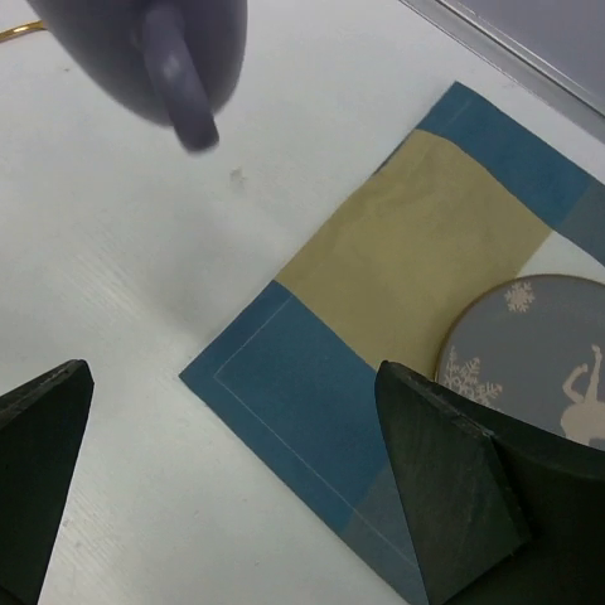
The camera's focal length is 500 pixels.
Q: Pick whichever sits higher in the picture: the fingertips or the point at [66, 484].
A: The fingertips
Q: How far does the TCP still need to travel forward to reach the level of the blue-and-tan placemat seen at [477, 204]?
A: About 25.3 centimeters
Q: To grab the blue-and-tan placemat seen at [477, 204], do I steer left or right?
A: Right
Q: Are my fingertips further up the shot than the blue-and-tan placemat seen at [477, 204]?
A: No
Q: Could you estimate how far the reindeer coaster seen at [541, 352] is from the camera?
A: About 38.4 centimeters
